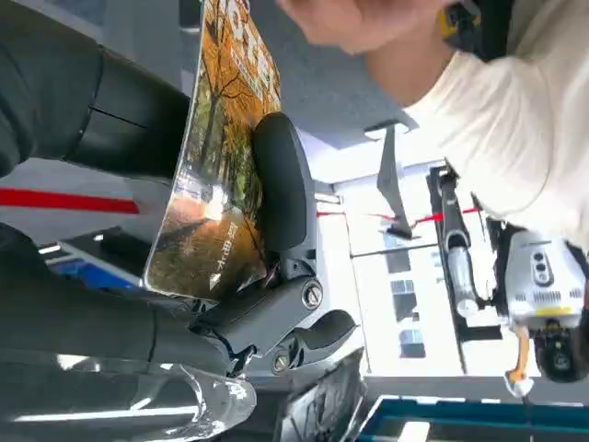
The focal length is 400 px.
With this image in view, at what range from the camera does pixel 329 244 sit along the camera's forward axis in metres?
6.91

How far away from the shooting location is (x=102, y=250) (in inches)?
40.94

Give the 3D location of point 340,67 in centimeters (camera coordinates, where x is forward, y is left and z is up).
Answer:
(252.6, -28.3, 96.5)

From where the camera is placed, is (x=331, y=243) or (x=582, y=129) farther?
(x=331, y=243)

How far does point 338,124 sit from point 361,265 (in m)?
3.66

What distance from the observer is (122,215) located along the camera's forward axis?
3.538ft

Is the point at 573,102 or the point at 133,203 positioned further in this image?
the point at 133,203

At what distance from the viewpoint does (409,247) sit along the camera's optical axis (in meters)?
6.62

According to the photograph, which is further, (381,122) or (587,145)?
(381,122)

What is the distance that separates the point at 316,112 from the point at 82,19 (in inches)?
78.66

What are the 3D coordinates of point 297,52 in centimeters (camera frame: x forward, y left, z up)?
(222.6, -1.5, 94.3)

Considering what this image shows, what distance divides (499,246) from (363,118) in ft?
6.98

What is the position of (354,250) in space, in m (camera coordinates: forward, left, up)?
(7.007, -1.037, -0.507)

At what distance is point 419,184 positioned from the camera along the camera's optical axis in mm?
6839

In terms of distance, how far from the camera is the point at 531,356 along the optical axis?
1.81m

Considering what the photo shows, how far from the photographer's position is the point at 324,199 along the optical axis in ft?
22.24

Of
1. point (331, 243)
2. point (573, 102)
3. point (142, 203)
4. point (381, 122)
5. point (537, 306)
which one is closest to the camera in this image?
point (573, 102)

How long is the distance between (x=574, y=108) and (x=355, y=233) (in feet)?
21.06

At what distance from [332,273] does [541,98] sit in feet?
20.68

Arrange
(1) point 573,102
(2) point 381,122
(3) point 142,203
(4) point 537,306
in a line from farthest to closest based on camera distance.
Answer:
1. (2) point 381,122
2. (4) point 537,306
3. (3) point 142,203
4. (1) point 573,102

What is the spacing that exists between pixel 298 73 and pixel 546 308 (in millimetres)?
1829

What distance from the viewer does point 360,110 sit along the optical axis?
11.239 ft

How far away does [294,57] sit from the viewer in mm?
2285
